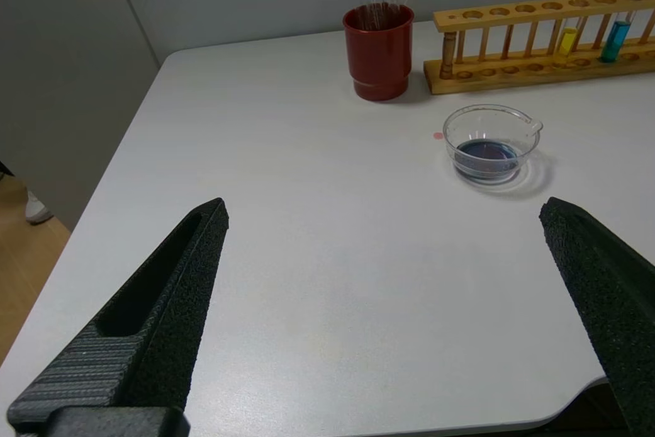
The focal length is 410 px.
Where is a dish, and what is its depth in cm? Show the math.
Location: (489, 107)
Endpoints: (443, 135), (534, 149)
Apparent size = √((534 - 443)² + (149 - 135)²) = 92 px
Real size ≈ 9.0 cm
Distance = focal length × real size / apparent size = 410 × 9.0 / 92 = 40.1 cm
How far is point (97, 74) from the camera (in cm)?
70.1
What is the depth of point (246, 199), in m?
0.408
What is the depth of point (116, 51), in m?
0.673
